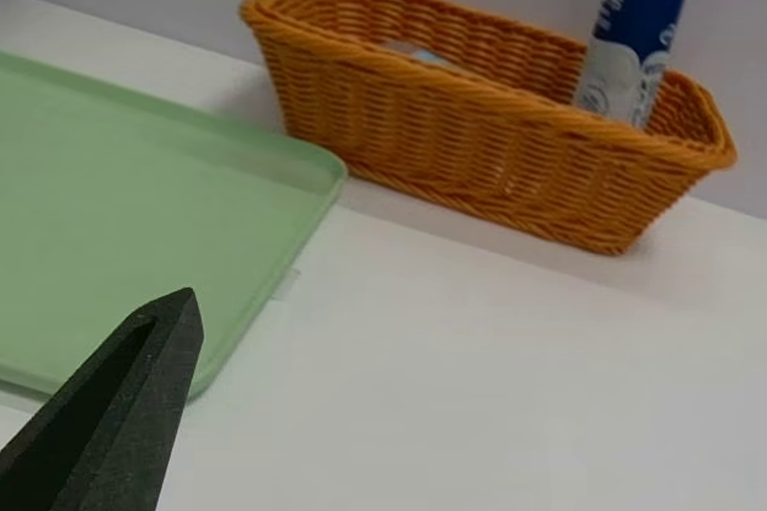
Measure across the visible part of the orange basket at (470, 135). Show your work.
Actual span ≈ 25.1 cm
Edge pixels: (259, 42), (694, 182)
Span in pixels = √((694 − 259)² + (182 − 42)²) = 457 px
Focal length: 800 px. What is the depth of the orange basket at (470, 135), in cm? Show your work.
Depth = focal length × actual span / span in pixels = 800 × 25.1 / 457 = 43.9 cm
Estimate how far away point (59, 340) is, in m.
0.30
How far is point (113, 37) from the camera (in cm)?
60.2
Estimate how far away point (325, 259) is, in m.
0.41
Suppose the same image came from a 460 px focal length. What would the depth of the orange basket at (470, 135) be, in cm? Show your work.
Depth = focal length × actual span / span in pixels = 460 × 25.1 / 457 = 25.3 cm
